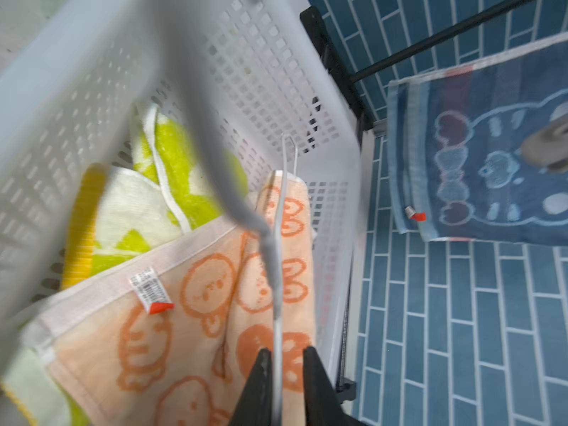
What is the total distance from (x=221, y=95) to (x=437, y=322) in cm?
56.2

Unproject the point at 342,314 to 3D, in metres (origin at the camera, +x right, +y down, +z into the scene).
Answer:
(0.062, 0.102, 0.255)

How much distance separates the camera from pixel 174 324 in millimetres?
171

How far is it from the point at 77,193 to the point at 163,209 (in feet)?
0.176

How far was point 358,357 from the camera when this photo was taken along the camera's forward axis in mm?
554

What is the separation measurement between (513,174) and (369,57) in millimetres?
402

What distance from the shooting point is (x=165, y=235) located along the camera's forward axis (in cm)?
18.0

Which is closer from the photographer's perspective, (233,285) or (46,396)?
(46,396)

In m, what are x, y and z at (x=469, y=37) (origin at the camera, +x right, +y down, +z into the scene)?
(0.377, -0.334, 0.501)

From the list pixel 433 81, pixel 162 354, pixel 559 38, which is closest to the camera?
pixel 162 354

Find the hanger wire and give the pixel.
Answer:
[277,332]

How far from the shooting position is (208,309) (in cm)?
18.8

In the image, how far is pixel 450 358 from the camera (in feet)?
1.519

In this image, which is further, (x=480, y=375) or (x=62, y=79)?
(x=480, y=375)

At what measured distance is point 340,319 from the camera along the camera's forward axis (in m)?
0.249

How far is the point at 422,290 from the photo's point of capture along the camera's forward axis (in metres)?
0.535

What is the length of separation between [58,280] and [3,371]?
0.049m

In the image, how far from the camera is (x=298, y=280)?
0.194 m
